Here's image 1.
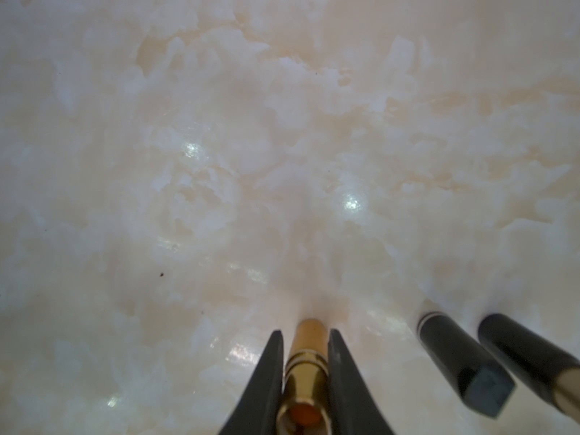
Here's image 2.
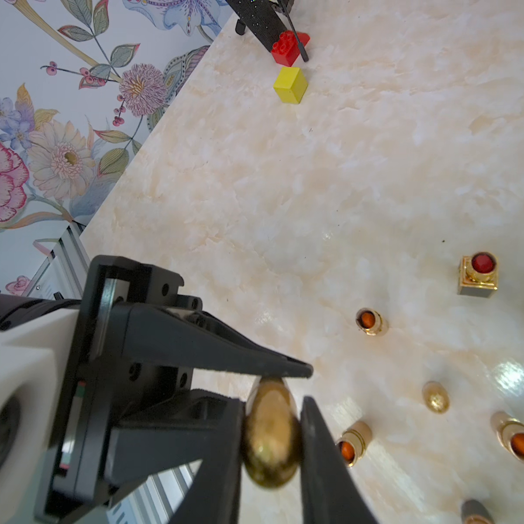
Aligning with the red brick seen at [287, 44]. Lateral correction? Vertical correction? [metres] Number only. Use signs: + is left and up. (-0.020, 0.146)
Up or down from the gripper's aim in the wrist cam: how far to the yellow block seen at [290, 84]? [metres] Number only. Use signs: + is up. 0.099
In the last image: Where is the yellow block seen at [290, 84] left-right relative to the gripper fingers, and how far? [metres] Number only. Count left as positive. -0.021
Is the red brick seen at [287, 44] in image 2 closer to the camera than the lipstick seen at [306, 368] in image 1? no
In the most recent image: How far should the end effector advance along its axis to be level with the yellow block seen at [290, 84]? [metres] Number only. 0.361
